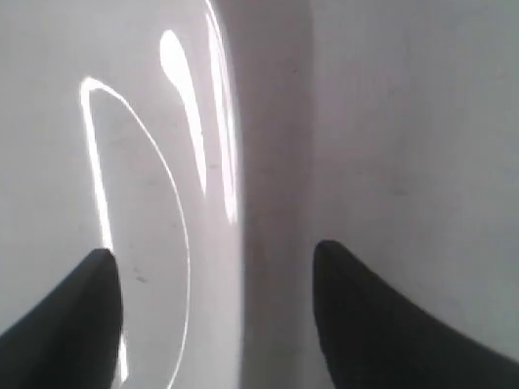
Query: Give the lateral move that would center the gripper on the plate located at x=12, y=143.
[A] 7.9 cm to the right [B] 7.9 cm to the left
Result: [B] 7.9 cm to the left
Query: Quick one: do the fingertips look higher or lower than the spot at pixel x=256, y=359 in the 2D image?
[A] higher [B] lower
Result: [A] higher
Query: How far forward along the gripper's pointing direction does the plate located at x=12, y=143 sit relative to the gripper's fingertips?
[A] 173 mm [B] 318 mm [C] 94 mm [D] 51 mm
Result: [C] 94 mm
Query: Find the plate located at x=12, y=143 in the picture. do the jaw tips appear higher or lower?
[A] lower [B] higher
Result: [A] lower
